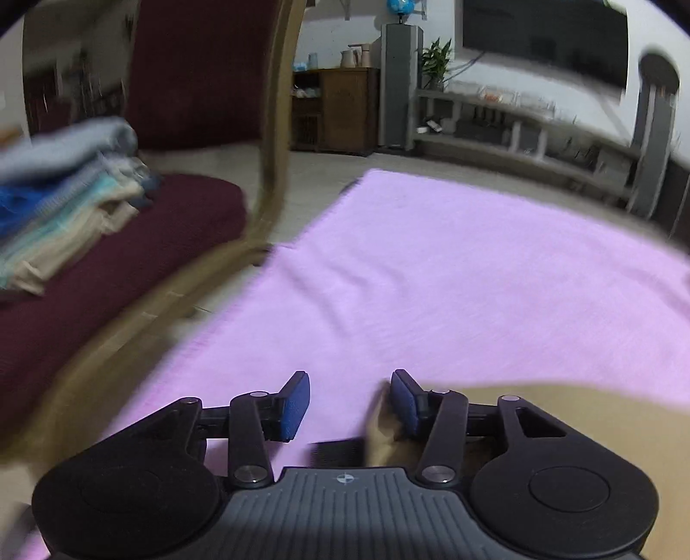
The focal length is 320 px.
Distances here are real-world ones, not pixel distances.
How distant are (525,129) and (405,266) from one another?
1.988 metres

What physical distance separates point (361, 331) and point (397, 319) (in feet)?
0.088

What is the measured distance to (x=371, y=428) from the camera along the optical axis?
0.142 meters

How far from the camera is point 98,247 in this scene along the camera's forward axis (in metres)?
0.189

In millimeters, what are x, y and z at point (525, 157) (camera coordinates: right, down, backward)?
(1115, -919, -1620)

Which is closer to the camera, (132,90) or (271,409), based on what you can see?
(271,409)

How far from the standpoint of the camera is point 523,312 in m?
0.218

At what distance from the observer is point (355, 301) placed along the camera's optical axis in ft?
0.739

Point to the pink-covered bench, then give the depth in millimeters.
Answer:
(431, 267), 260 millimeters

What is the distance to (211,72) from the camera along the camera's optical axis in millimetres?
286

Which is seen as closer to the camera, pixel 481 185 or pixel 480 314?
pixel 480 314

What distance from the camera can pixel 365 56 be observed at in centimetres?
165.9

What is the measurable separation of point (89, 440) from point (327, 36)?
264.5cm

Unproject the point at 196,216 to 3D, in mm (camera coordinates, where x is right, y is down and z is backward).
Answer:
(-129, -76, -248)

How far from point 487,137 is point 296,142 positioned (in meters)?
1.344

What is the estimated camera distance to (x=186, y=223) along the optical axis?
24.0cm

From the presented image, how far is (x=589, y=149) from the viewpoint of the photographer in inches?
60.03
